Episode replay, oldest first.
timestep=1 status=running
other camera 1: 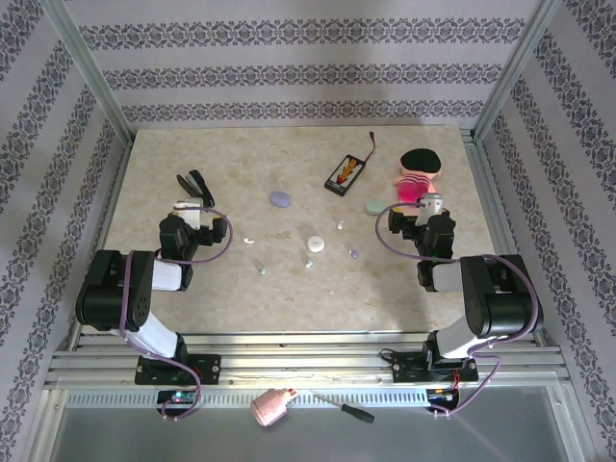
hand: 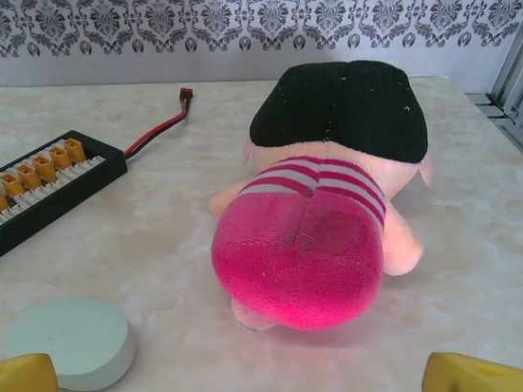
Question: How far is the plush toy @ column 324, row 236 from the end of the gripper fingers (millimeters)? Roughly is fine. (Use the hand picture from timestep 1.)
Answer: roughly 86 millimeters

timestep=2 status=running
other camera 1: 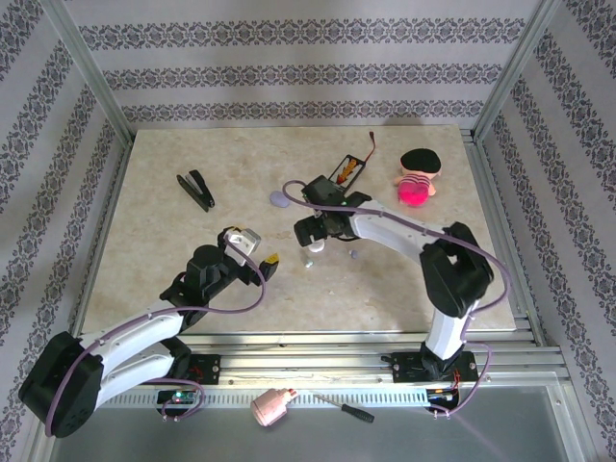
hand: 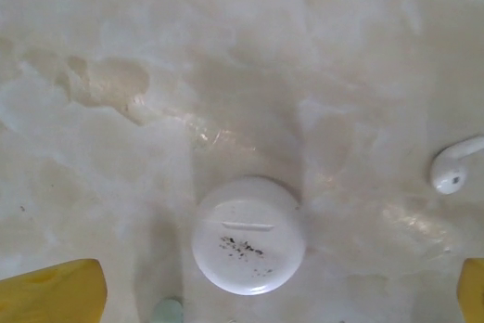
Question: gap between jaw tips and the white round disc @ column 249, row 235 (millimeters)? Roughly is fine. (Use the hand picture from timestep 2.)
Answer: roughly 56 millimeters

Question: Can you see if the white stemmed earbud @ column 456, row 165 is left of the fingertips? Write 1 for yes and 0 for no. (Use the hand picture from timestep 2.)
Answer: 0

